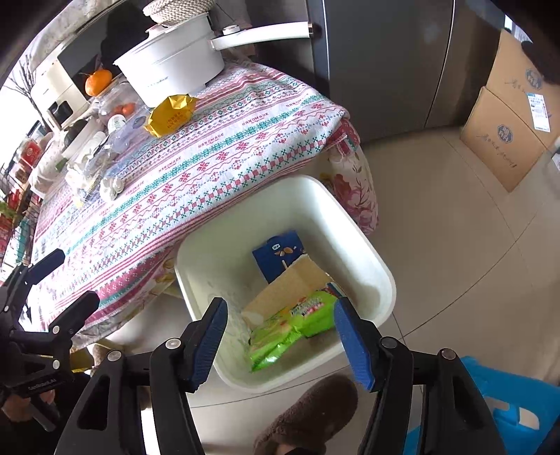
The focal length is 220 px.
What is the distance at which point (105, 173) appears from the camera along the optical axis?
12.37 inches

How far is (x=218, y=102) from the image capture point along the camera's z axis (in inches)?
12.37

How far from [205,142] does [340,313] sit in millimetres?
286

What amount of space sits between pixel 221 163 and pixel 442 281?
1.822 ft

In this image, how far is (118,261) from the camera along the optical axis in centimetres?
22.5

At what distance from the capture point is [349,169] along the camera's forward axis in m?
0.303

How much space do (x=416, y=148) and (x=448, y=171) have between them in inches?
5.58

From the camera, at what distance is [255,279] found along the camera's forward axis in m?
0.410

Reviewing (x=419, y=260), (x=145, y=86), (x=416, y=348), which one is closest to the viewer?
(x=145, y=86)

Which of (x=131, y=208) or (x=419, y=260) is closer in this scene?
(x=131, y=208)

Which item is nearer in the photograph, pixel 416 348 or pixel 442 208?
pixel 416 348

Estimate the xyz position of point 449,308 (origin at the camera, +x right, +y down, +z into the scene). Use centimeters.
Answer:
(42.4, 15.7, 40.7)

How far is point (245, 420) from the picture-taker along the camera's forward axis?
388 millimetres

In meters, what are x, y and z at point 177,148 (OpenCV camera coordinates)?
(-0.162, -0.152, 0.283)

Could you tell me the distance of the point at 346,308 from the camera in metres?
0.100

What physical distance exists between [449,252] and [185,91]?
0.751m

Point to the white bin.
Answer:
[366,252]

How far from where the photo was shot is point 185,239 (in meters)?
0.260
